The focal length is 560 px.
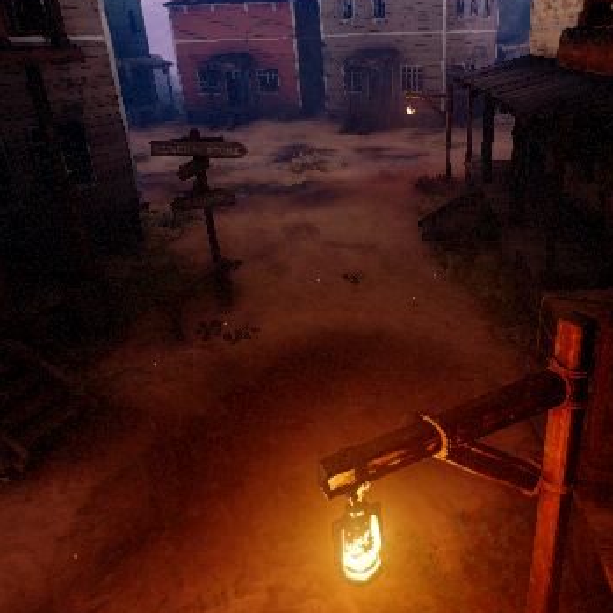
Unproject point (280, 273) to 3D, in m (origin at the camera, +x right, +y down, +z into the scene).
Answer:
(-0.52, -0.80, 13.09)

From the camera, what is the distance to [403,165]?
2268 centimetres

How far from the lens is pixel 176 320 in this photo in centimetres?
1036

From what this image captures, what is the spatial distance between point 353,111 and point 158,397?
2657 centimetres

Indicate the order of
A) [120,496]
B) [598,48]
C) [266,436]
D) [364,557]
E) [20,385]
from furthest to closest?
[20,385]
[266,436]
[120,496]
[598,48]
[364,557]

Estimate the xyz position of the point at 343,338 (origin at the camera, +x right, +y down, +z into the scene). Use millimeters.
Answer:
(713, 533, 10011)

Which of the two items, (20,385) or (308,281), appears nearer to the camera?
(20,385)

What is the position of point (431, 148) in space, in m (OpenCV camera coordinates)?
(6.02, -7.58, 25.84)

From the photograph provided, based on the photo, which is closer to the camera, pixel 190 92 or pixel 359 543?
pixel 359 543

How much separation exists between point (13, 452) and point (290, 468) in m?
3.55

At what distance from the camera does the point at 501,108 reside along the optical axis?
32.5ft

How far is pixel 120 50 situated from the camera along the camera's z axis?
127ft

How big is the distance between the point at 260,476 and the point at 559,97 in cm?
731

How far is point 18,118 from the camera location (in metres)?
12.2

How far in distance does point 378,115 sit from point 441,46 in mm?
4921

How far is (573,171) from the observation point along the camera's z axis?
12.6 meters

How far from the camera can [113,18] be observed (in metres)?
37.9

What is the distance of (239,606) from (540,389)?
13.0ft

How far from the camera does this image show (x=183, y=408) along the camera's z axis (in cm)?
862

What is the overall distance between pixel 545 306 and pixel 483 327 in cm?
312

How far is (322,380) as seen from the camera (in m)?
8.89

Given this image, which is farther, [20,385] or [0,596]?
[20,385]

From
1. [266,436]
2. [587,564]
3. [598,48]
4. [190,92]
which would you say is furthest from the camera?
[190,92]
